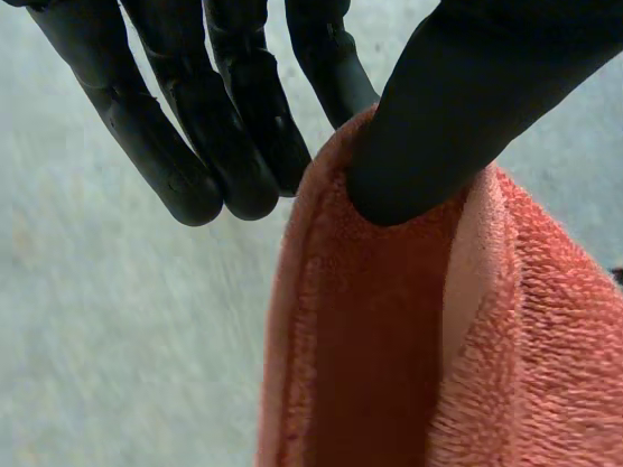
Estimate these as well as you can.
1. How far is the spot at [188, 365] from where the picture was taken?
Somewhere near 24.5in.
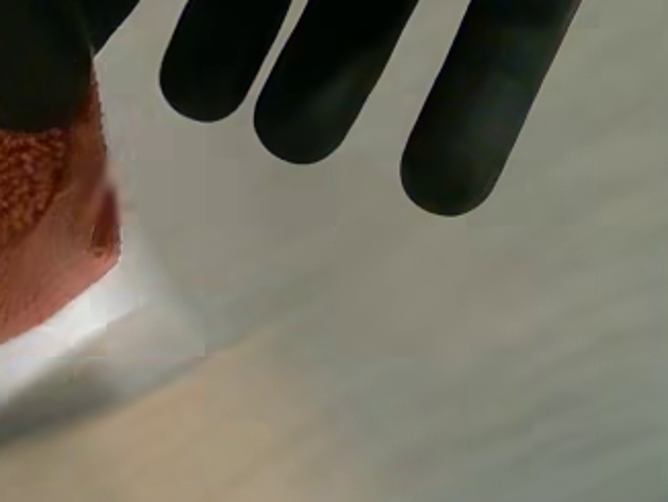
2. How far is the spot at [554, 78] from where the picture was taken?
Somewhere near 20.8in.
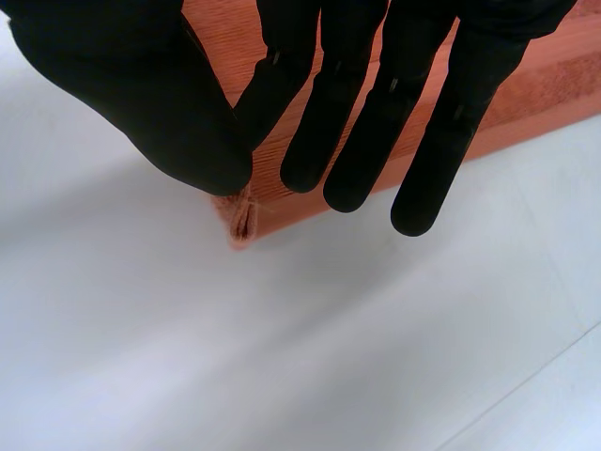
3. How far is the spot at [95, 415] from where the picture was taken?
Somewhere near 7.5in.
